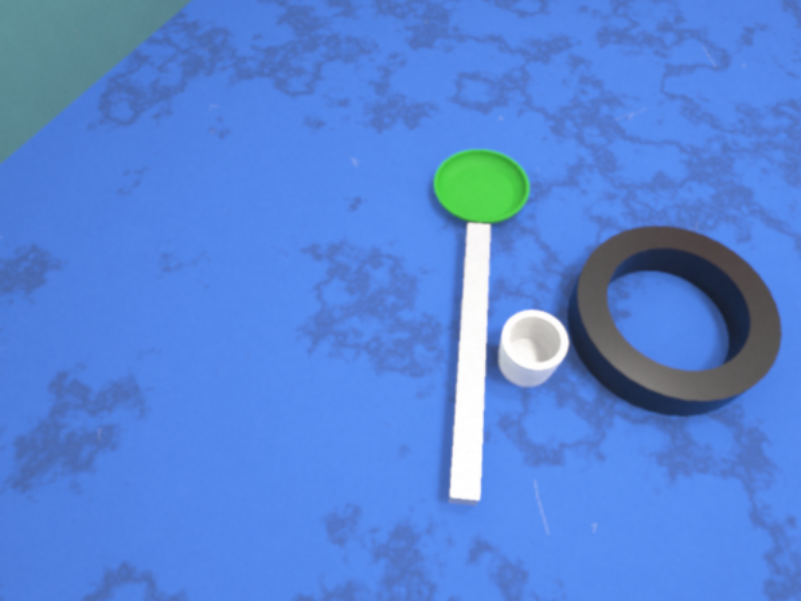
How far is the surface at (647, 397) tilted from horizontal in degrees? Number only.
90
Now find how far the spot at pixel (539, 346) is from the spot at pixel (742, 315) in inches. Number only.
4
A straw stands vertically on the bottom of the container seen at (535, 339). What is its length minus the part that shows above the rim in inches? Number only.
1
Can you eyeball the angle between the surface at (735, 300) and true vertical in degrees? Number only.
0
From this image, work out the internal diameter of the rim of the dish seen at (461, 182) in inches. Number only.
2
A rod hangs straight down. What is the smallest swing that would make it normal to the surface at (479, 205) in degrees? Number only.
0
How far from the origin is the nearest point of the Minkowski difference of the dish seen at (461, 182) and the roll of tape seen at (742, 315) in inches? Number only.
2
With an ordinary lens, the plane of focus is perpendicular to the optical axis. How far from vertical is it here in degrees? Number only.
59
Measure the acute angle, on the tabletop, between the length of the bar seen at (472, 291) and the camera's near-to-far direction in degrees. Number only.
8
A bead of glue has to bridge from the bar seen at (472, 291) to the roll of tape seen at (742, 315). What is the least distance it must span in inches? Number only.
2
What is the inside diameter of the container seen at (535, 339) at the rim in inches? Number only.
1
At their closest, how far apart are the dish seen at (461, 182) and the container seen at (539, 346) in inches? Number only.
3
